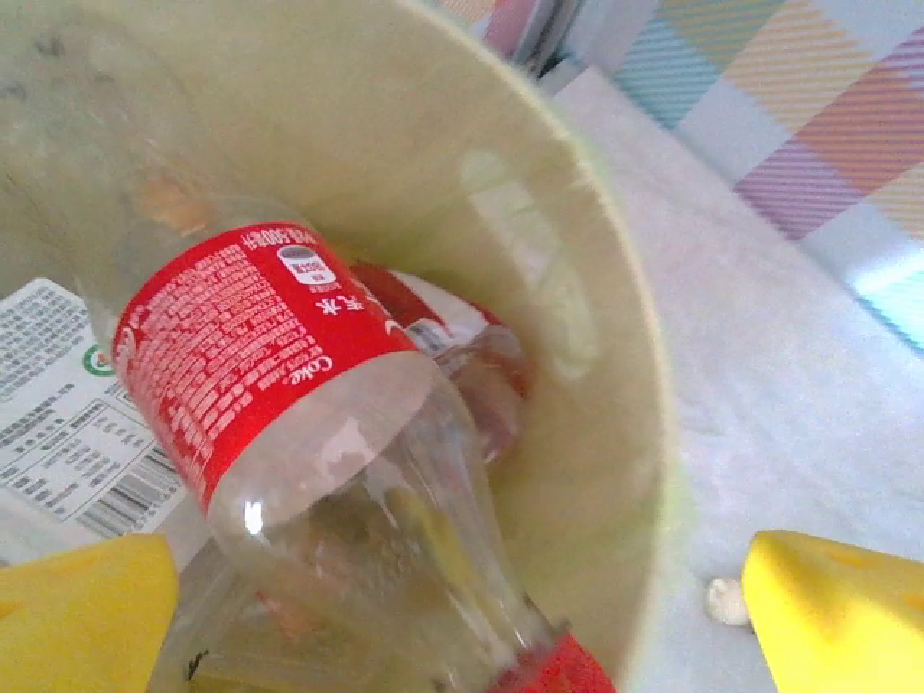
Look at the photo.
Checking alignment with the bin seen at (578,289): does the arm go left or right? right
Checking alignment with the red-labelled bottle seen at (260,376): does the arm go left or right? left
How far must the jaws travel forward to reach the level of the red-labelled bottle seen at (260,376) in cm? 3.0 centimetres
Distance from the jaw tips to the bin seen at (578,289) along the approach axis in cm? 9.3 centimetres
